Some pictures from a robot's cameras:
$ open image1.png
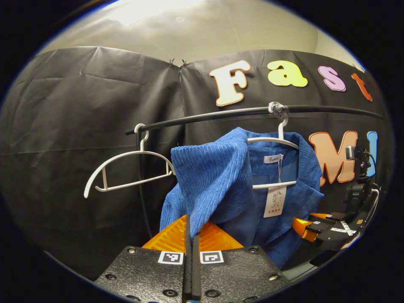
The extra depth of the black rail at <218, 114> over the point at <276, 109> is 5.0 cm.
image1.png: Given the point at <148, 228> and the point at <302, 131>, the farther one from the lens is the point at <302, 131>.
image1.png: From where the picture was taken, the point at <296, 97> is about 51.0 cm away.
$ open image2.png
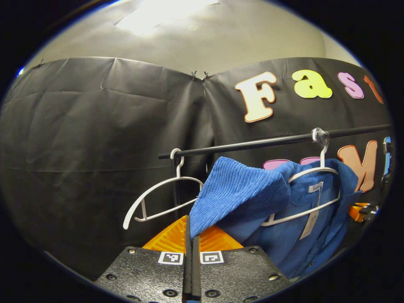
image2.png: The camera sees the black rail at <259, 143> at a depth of 26.3 cm.
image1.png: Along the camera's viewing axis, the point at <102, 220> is 35.7 cm out.
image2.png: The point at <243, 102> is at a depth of 76.7 cm.
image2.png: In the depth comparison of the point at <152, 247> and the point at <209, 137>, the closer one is the point at <152, 247>.
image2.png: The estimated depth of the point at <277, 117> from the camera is 61.3 cm.
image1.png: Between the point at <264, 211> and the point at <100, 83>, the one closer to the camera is the point at <264, 211>.
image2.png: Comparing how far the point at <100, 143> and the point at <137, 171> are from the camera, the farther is the point at <137, 171>.
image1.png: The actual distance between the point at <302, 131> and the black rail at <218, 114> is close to 47.9 cm.
